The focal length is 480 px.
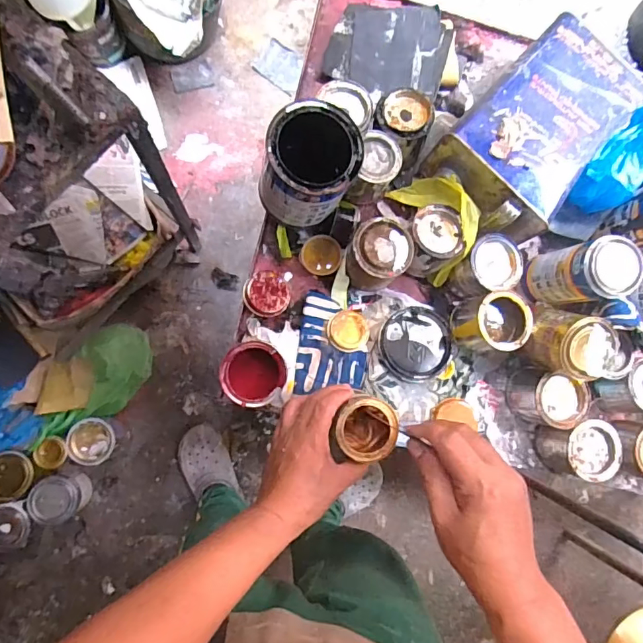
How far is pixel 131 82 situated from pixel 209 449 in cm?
99.7

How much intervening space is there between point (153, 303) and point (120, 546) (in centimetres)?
61.0

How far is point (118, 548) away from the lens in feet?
3.882

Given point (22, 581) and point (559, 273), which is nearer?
point (559, 273)

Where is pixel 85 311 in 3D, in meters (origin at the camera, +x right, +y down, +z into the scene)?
(-0.507, -0.021, 1.026)

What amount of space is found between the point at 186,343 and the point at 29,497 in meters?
0.486

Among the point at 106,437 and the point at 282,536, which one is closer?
the point at 282,536

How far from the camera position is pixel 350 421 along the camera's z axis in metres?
0.533

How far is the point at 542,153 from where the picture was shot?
557mm

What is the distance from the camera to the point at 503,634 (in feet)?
1.110

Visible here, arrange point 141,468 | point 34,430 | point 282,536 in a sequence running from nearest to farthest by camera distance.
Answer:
point 282,536
point 34,430
point 141,468

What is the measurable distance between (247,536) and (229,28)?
1.396 meters

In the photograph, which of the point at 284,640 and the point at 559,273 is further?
the point at 559,273

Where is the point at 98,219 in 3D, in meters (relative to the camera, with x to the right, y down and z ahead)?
(-0.466, -0.213, 0.999)

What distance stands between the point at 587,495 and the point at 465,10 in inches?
57.86

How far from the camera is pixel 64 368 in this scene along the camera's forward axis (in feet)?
3.473

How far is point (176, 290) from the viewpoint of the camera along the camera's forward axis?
4.115ft

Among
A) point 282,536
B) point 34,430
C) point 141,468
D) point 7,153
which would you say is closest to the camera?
point 282,536

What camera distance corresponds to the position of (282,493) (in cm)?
46.9

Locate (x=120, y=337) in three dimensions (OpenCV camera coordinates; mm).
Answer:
(-462, 36, 1097)

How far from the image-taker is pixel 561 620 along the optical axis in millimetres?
349

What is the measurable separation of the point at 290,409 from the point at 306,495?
94 millimetres

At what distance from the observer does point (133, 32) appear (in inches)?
48.37
